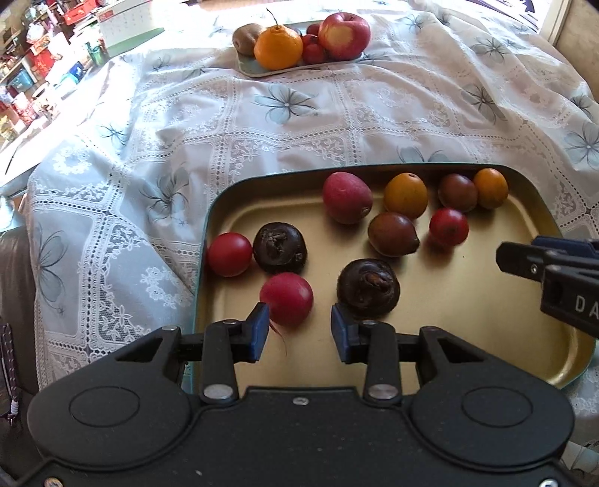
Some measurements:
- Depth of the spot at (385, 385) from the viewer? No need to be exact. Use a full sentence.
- The z-distance from the camera to the spot at (385, 385) is 6 centimeters.
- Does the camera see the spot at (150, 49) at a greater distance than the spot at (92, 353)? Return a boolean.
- true
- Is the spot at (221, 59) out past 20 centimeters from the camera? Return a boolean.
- true
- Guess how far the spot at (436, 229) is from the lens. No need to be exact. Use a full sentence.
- Relative to the camera, the spot at (436, 229) sits at a depth of 20 centimeters.
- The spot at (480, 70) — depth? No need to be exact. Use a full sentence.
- From the viewpoint of this photo, the spot at (480, 70) is 28 centimeters away.
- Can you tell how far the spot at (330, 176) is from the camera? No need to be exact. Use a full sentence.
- The distance from the camera to the spot at (330, 176) comes out to 22 centimeters.
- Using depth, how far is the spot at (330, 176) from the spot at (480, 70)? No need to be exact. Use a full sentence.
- In the real scene, the spot at (330, 176) and the spot at (480, 70) are separated by 30 centimeters, point to point.
